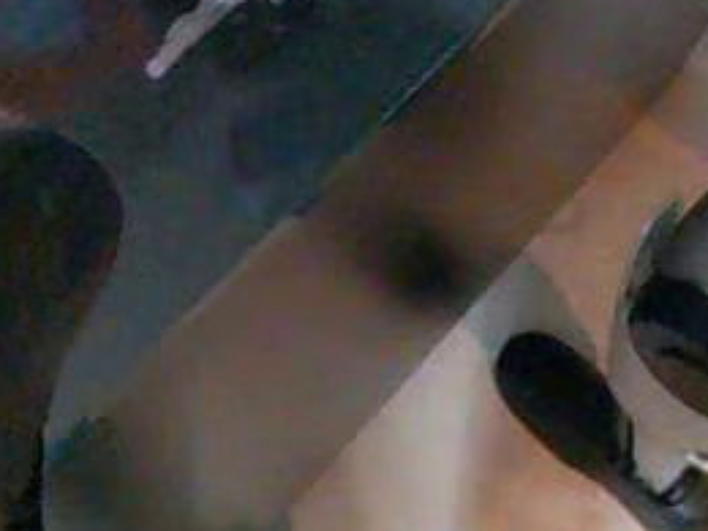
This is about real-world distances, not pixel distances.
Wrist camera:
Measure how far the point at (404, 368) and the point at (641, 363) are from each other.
210 mm
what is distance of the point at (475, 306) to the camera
815 mm
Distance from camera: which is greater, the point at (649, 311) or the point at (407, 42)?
the point at (649, 311)
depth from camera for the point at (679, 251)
502 mm
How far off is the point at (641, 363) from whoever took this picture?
533 mm
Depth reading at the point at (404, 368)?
714 mm
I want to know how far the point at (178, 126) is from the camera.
250 mm
